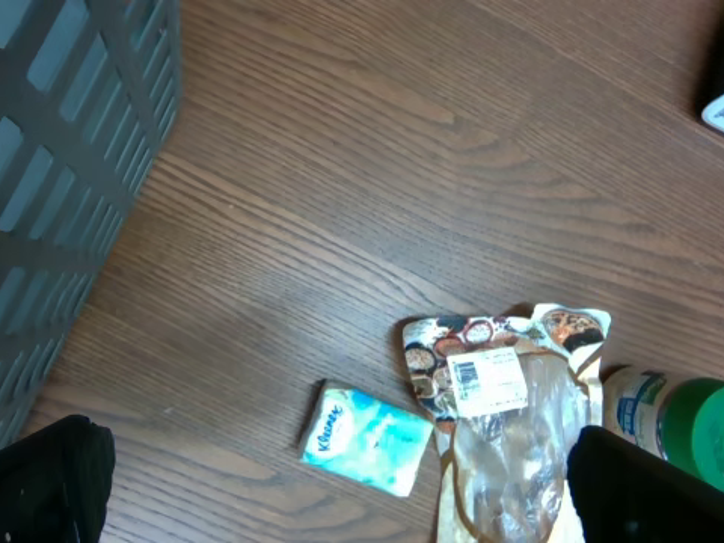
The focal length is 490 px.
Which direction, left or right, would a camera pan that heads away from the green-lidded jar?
left

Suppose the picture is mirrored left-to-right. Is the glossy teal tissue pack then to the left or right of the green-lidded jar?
right

